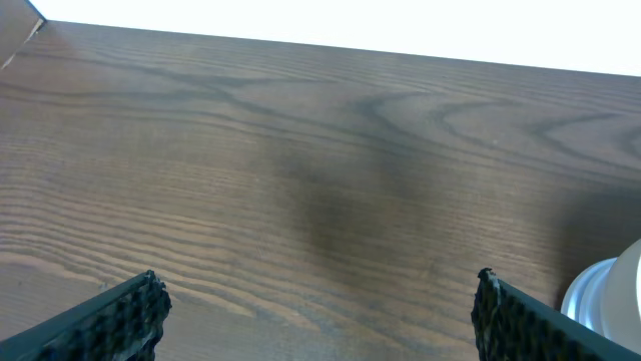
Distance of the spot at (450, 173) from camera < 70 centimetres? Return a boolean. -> True
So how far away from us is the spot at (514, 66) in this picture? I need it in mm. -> Close to 413 millimetres.
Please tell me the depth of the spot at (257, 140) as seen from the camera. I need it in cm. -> I'd say 37.9 centimetres.
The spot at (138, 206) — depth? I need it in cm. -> Roughly 34.8 centimetres.
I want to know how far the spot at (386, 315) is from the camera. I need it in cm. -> Approximately 28.8 centimetres.
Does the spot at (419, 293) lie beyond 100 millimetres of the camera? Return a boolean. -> True
